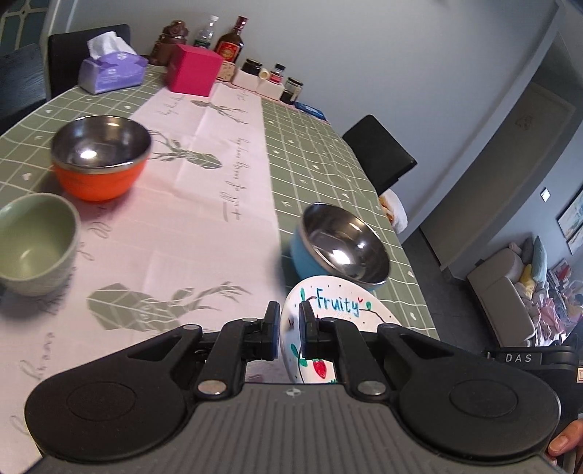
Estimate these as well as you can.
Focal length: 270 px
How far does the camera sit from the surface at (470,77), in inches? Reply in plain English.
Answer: Looks like 37.0 inches.
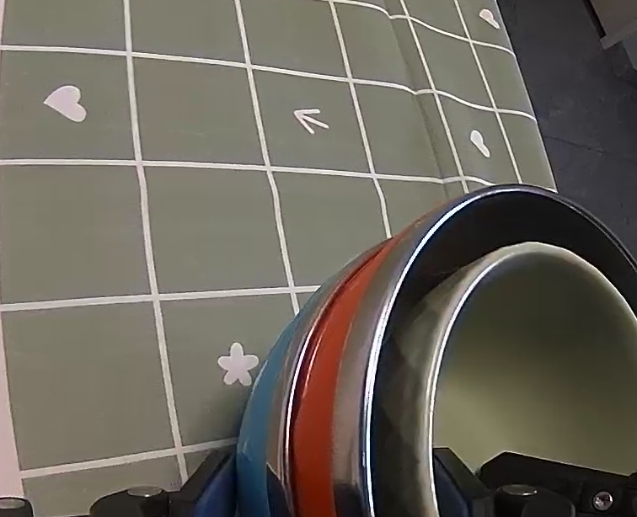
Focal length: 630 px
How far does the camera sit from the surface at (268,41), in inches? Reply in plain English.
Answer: Looks like 10.0 inches.
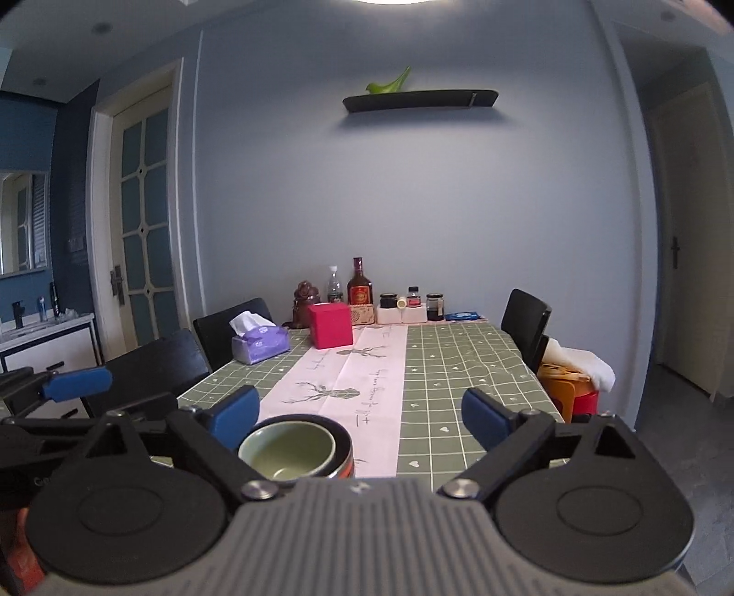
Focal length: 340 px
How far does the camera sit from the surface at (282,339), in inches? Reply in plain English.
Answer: Looks like 39.5 inches.
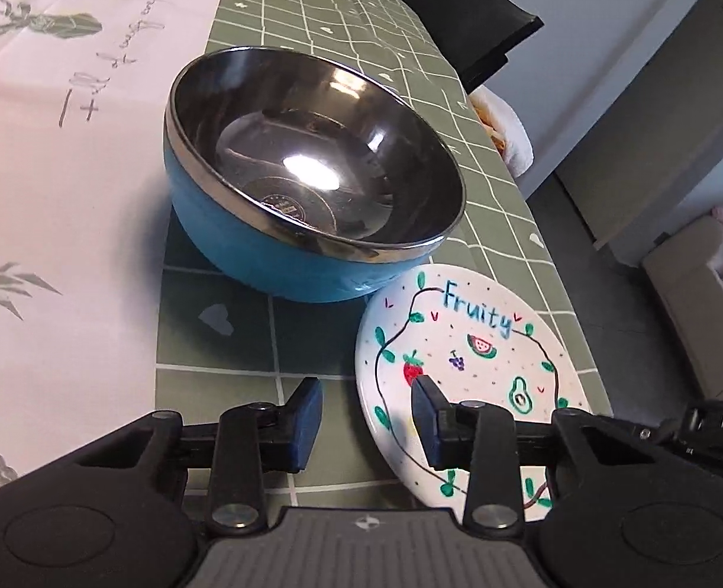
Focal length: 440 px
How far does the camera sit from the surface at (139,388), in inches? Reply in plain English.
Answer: Looks like 5.6 inches.
